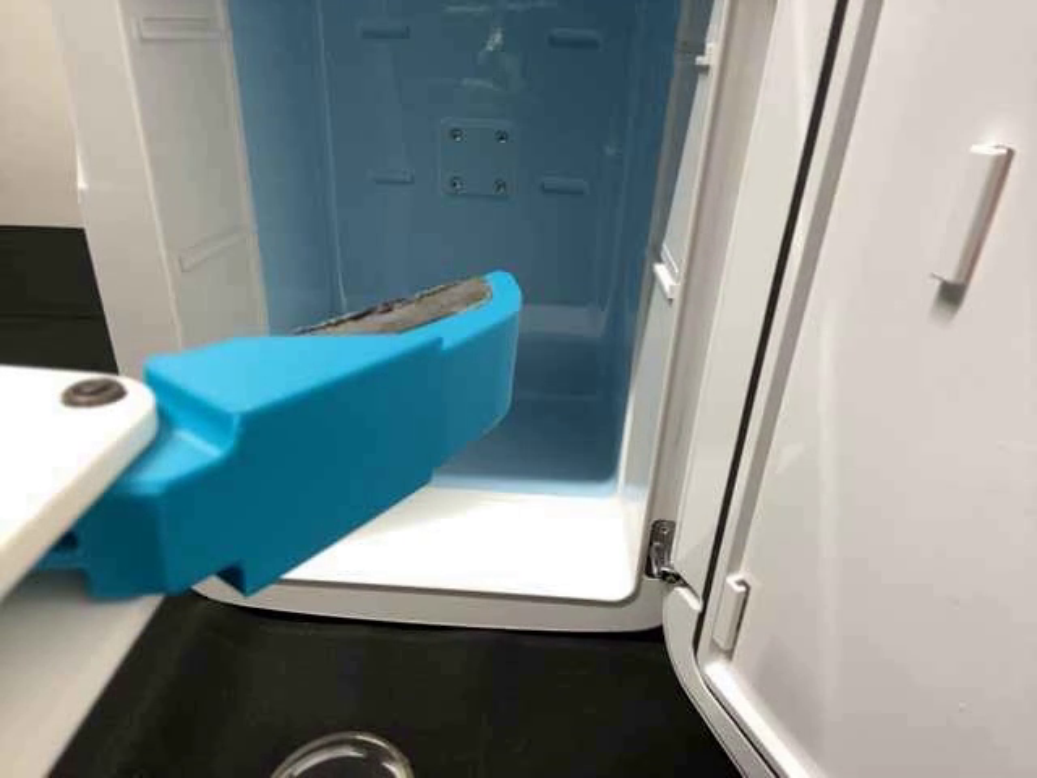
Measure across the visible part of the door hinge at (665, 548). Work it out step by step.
Real size ≈ 2.7 cm
Opposite edges: (665, 521), (665, 581)
Apparent size = 581 − 521 = 60 px
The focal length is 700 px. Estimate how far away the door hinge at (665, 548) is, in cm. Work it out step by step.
Distance from the camera = focal length × real size ÷ apparent size = 700 × 2.7 ÷ 60 = 31.5 cm
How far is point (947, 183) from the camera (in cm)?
18.8
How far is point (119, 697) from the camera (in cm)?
33.4
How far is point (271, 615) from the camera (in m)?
0.378
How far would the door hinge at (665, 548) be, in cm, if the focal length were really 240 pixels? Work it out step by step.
Distance from the camera = focal length × real size ÷ apparent size = 240 × 2.7 ÷ 60 = 10.8 cm
